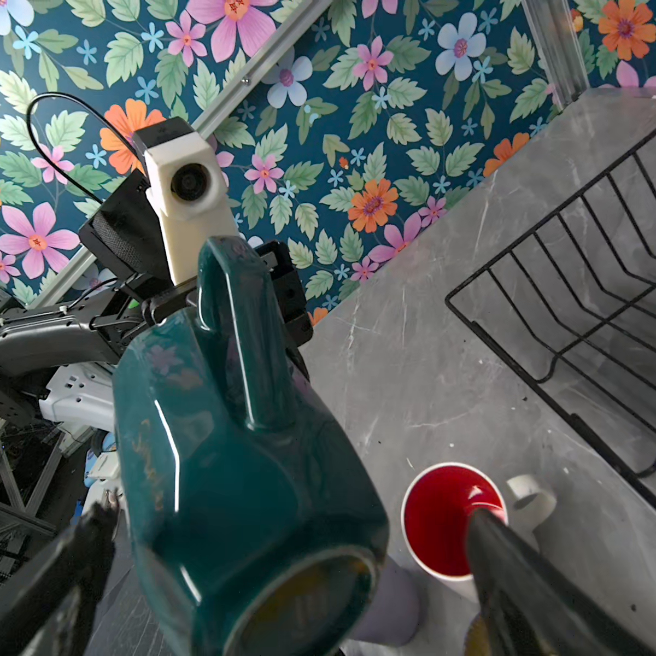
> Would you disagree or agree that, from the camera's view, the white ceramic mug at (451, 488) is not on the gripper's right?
disagree
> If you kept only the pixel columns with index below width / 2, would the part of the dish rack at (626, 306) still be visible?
no
